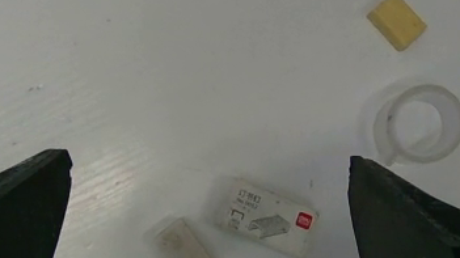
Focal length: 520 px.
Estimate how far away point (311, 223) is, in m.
0.297
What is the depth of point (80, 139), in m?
0.303
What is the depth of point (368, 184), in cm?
12.7
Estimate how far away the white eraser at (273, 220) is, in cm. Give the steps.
Physical span ≈ 5.2 cm
Edges: (228, 202), (311, 236)
Span in pixels = √((311 - 228)² + (236 - 202)²) = 90 px
Depth = focal length × physical span / span in pixels = 520 × 5.2 / 90 = 30.0 cm
